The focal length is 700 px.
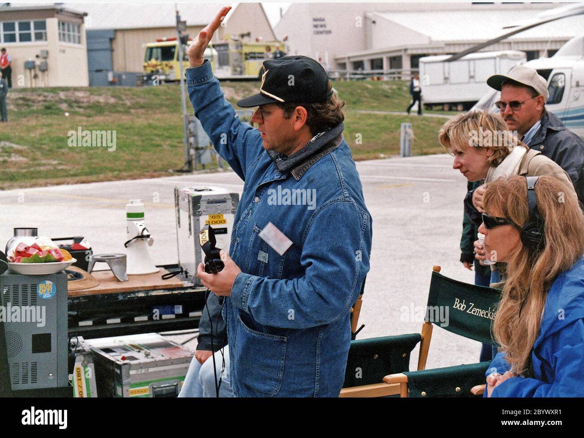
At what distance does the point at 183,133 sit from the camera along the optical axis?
23968 millimetres

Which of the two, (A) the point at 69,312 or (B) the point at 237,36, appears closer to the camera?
(A) the point at 69,312

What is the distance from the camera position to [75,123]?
80.5 ft

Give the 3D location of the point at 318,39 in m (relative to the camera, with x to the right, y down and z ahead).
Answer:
(1.76, -12.08, 47.25)

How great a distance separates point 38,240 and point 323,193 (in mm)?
1708

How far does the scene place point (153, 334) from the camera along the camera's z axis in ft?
14.9

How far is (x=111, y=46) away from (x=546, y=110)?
4456 cm

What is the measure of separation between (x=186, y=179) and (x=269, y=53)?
1893cm

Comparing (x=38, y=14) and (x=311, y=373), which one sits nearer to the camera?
(x=311, y=373)

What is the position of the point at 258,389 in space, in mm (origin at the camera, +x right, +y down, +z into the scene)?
(-117, 589, 2432)

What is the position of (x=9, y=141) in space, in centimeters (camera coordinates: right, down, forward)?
(-851, -235, 2117)

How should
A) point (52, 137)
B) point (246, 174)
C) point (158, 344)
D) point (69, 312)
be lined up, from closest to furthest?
point (246, 174) < point (69, 312) < point (158, 344) < point (52, 137)

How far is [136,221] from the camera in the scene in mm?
4109

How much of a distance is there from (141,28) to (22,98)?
20641 mm

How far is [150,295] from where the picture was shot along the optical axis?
3.73m

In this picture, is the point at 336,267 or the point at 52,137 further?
the point at 52,137

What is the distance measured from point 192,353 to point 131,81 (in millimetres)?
41156

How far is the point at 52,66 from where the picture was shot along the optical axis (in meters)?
35.9

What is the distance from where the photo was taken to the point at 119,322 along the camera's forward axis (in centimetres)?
369

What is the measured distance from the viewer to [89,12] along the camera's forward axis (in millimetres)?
45589

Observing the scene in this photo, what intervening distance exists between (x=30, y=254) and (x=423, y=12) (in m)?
47.4

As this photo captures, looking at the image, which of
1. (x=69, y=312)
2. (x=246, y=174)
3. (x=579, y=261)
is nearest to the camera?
(x=579, y=261)

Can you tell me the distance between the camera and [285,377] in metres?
2.38
